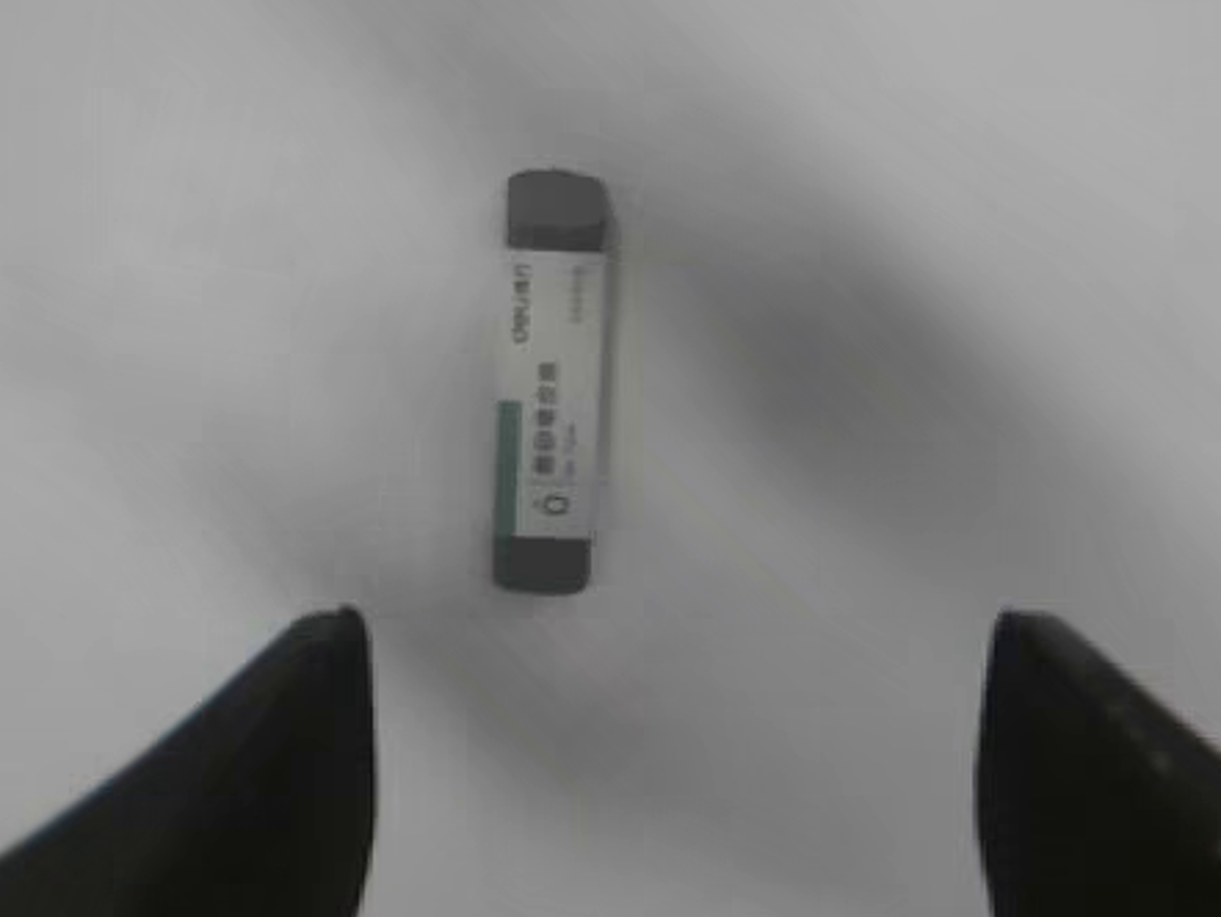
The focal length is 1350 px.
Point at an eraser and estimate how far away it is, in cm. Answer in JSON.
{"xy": [562, 211], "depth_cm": 21.0}
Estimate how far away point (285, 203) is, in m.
0.211
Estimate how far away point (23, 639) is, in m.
0.209
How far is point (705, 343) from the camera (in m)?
0.218
